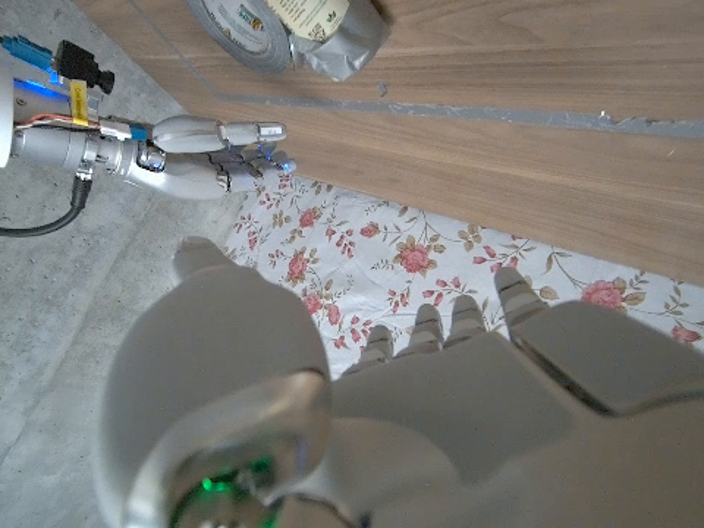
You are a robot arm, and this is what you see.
> camera to pixel (138, 59) distance pls
a) 0.699 metres b) 1.501 metres
a
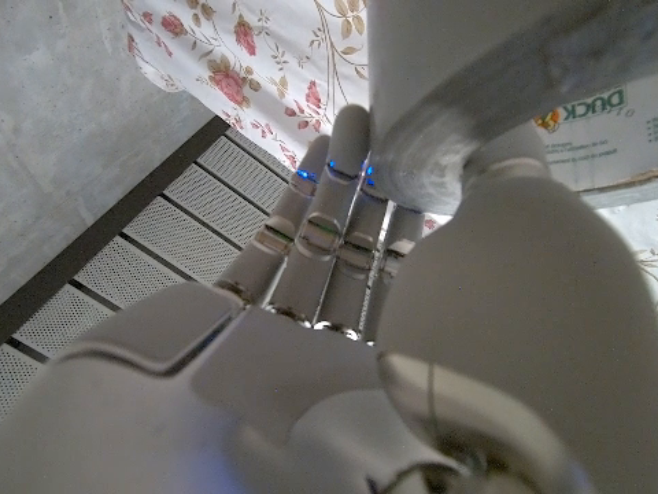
> camera to pixel (267, 21) distance pls
a) 0.407 metres b) 2.613 metres c) 0.756 metres d) 1.406 metres
a
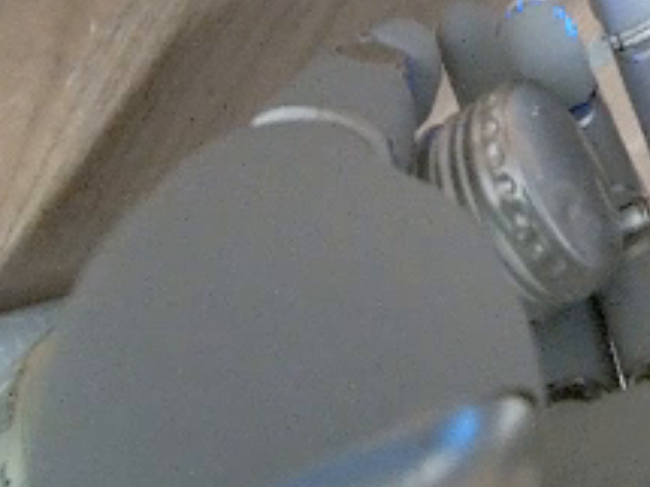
> camera to pixel (74, 131) distance pls
a) 0.020 metres b) 0.043 metres c) 0.193 metres d) 0.091 metres
c
